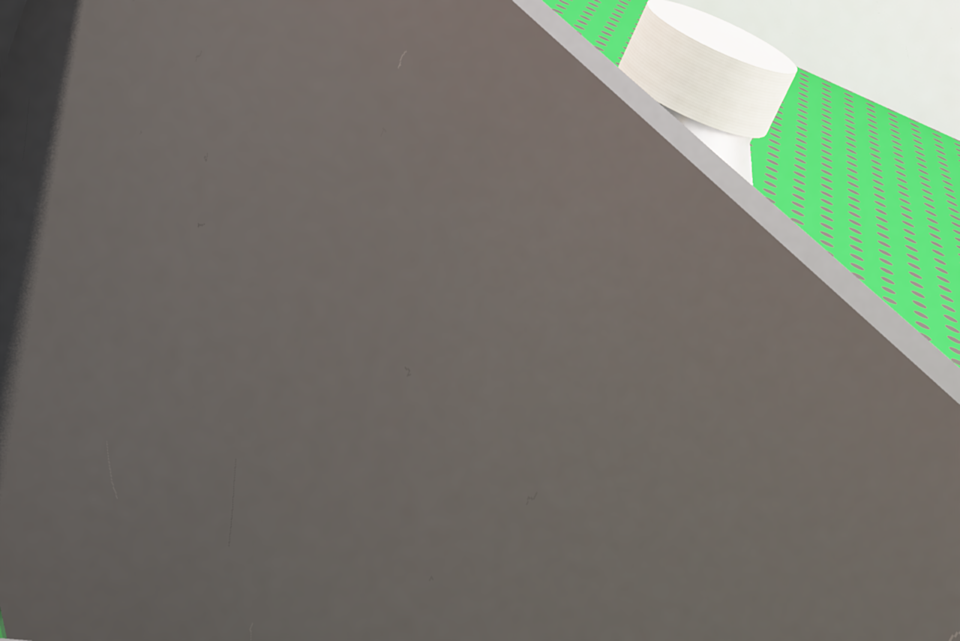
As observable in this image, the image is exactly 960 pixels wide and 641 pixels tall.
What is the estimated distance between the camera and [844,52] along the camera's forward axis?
3.960ft

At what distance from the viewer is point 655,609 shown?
19.9 cm

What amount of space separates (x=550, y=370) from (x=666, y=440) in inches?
0.88

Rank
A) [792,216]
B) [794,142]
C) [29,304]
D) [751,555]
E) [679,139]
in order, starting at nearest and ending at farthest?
[751,555] → [679,139] → [29,304] → [792,216] → [794,142]

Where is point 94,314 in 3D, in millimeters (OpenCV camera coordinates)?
(-61, -1, 329)

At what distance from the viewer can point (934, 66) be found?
1.201 meters

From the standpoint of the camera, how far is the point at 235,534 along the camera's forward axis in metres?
0.276

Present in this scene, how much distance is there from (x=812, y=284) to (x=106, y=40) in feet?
0.610

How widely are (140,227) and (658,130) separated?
0.421 ft

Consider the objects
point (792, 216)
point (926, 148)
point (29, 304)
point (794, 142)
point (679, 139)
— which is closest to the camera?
point (679, 139)

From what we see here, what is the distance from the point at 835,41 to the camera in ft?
3.956

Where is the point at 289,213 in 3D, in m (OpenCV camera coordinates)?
(-0.026, -0.014, 0.278)

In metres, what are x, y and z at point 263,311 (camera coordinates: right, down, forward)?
(-0.029, -0.001, 0.279)

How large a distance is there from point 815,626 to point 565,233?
5.9 centimetres

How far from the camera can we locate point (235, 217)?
29.2cm

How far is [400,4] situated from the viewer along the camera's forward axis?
261 millimetres

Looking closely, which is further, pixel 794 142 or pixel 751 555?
pixel 794 142

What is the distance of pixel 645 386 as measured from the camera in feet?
0.677

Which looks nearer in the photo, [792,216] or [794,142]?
[792,216]

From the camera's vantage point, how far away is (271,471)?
0.886 feet

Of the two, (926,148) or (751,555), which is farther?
(926,148)

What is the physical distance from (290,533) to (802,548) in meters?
0.096

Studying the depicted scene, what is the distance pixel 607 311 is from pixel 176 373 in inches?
4.07
